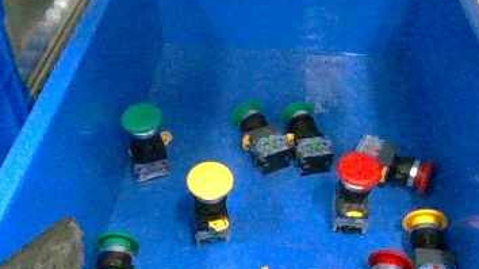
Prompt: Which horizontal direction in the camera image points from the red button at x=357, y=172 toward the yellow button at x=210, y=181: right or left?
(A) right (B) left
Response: B

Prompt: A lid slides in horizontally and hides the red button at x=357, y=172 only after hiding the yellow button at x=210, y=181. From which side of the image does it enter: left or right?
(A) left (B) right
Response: A

